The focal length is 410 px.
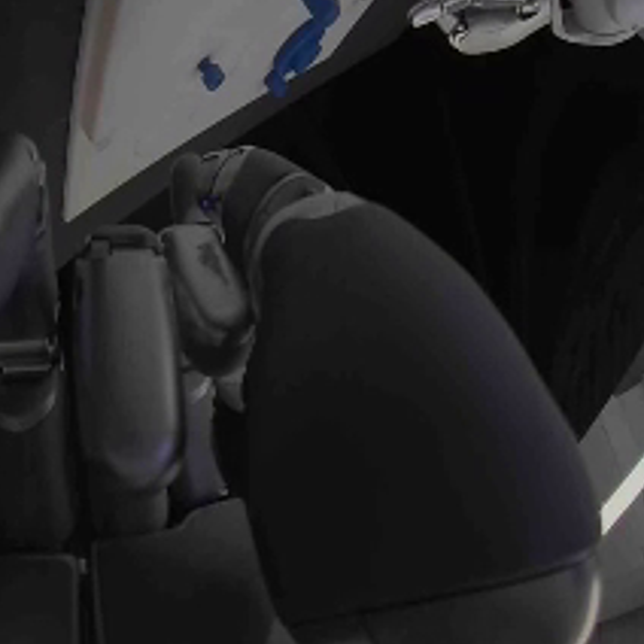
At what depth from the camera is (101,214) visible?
1.039ft

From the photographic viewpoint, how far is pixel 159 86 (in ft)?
0.63

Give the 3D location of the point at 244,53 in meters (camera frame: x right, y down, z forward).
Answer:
(-0.053, -0.149, 0.255)

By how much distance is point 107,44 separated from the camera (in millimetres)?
130

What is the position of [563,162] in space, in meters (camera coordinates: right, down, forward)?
(0.570, -0.281, 0.835)

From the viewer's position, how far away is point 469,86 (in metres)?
0.79

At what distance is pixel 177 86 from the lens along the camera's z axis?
0.21 metres

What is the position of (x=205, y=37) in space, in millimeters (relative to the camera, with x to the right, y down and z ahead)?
(-62, -120, 190)

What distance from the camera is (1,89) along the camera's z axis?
4.61 inches

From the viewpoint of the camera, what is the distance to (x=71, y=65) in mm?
145

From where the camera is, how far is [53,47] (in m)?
0.13

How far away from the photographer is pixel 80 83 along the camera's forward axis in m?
0.15
